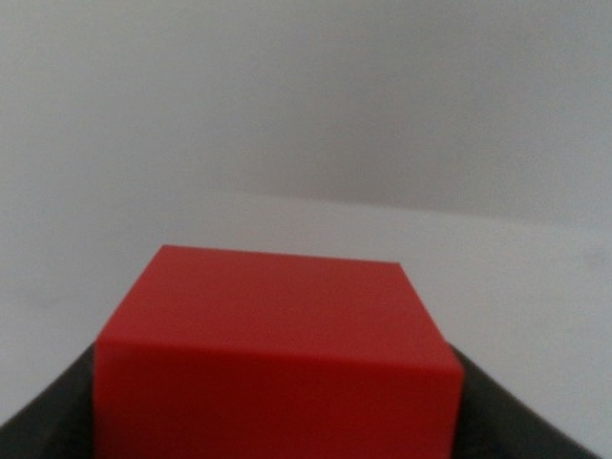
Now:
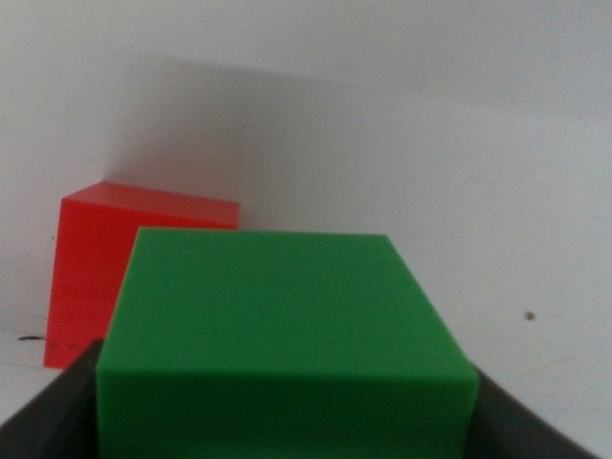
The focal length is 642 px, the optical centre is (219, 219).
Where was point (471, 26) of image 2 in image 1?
[377, 80]
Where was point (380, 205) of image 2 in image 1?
hidden
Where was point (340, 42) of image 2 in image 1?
[221, 105]
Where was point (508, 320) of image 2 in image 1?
hidden
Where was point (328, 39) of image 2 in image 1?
[205, 103]
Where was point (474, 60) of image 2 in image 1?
[383, 121]
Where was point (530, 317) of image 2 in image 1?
hidden
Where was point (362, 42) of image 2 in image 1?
[246, 104]
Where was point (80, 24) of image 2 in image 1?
out of view
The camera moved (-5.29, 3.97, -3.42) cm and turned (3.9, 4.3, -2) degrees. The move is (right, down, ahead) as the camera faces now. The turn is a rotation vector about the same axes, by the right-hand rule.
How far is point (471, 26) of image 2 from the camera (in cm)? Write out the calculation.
In image 1: (377, 80)
Lens distortion: small
Without the rotation = (377, 80) rotated by (-3.9, -4.3, 2) degrees = (329, 132)
Disparity in x = 329 - 471 = -142 px
Pixels from centre = 329 - 219 = 110 px
Depth = (focal length * move right - pixels from centre * move ahead) / disparity = (642 * (-5.29) - 110 * (-3.42)) / (-142) = (-3396.18 - (-376.2)) / (-142) = -3019.98 / (-142) = 21.3 cm
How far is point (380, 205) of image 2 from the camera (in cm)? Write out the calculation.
In image 1: hidden, so can't triangulate
Depth ≈ 22.2 cm
